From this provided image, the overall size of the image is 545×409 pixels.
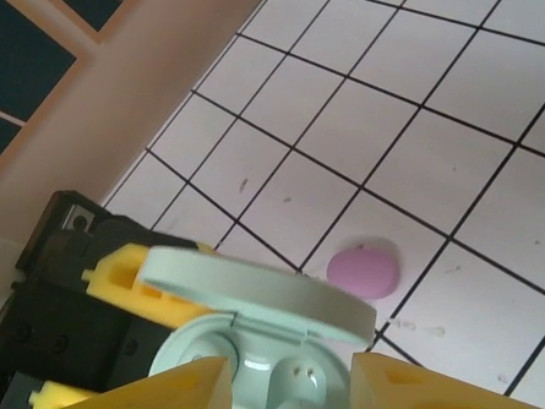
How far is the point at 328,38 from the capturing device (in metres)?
0.572

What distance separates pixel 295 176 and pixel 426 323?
20.3 cm

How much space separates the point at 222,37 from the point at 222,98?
0.112 m

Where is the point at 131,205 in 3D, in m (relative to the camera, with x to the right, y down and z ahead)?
(-0.180, 0.001, 0.621)

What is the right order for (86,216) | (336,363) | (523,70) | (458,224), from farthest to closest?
(523,70) → (458,224) → (86,216) → (336,363)

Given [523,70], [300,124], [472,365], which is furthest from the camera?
[300,124]

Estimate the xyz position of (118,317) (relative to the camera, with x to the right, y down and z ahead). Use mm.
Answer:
(-58, 43, 184)

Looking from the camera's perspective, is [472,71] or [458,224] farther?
[472,71]

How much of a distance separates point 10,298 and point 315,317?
0.120 m

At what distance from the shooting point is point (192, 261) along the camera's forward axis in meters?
0.106

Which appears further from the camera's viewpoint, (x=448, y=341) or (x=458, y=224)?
(x=458, y=224)

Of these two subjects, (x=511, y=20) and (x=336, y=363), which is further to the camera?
(x=511, y=20)

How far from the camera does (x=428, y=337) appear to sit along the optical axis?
1.250ft

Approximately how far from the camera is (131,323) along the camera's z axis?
19.1cm

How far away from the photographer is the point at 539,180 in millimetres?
388

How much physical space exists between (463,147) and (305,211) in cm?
16.0

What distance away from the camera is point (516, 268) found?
370 millimetres

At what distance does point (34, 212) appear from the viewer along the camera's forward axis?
0.665 meters

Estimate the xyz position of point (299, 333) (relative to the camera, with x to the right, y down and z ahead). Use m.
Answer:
(0.007, 0.034, 0.127)

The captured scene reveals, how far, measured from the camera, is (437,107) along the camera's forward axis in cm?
46.2

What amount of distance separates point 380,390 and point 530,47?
463mm

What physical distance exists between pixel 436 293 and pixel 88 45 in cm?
51.5

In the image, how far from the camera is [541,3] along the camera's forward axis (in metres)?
0.452
